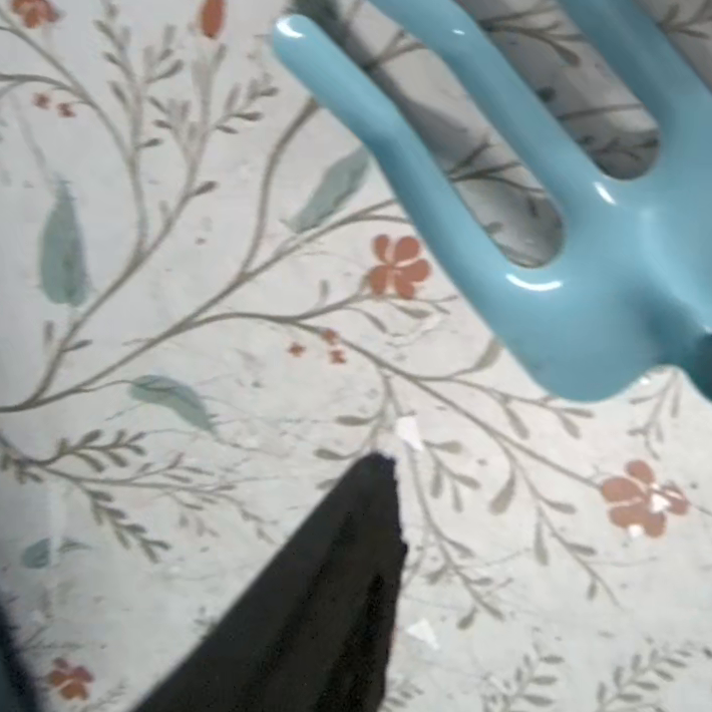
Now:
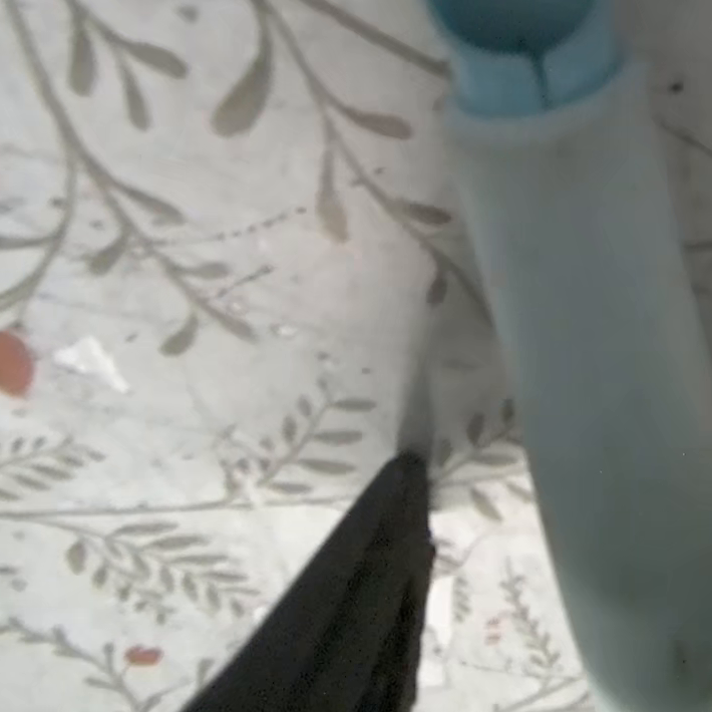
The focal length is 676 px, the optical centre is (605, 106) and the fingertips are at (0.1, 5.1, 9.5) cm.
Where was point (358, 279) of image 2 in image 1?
[553, 585]
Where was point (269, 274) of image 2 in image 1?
[511, 583]
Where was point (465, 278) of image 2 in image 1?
[605, 584]
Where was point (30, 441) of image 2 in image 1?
[390, 681]
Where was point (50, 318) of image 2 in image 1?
[407, 608]
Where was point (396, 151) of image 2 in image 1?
[569, 520]
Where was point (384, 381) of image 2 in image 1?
[567, 645]
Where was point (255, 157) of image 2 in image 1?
[506, 525]
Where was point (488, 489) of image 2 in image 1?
out of view
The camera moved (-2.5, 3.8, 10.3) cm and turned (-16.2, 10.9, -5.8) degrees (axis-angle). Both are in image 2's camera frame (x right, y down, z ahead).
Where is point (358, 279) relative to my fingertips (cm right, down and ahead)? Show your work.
In image 1: (553, 585)
Lens distortion: small, but non-square pixels can throw off triangulation
Depth by eye: about 8.4 cm
Right of the camera: about -3.1 cm
Down from the camera: about 2.0 cm
Offset = (right, down, depth) - fingertips = (-3.1, 2.0, 8.4) - (0.1, 5.1, 9.5) = (-3.2, -3.1, -1.1) cm
Between the fingers? no
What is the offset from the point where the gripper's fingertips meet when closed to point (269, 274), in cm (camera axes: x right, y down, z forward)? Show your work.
In image 1: (511, 583)
Lens distortion: small
Corrected for the turn = (511, 583) rotated by (16.2, -10.9, 5.8) degrees = (362, 337)
Shift in x = 362 - 269 = 93 px
Pixels from centre = 362 - 605 = -243 px
Depth = (focal length * move right - pixels from centre * move ahead) / shift = (676 * (-2.5) - (-243) * 10.3) / 93 = (-1690 - (-2502.9)) / 93 = 812.9 / 93 = 8.7 cm
Right of the camera: about -4.3 cm
Down from the camera: about 2.0 cm
Offset = (right, down, depth) - fingertips = (-4.3, 2.0, 8.7) - (0.1, 5.1, 9.5) = (-4.4, -3.1, -0.8) cm
Between the fingers? no
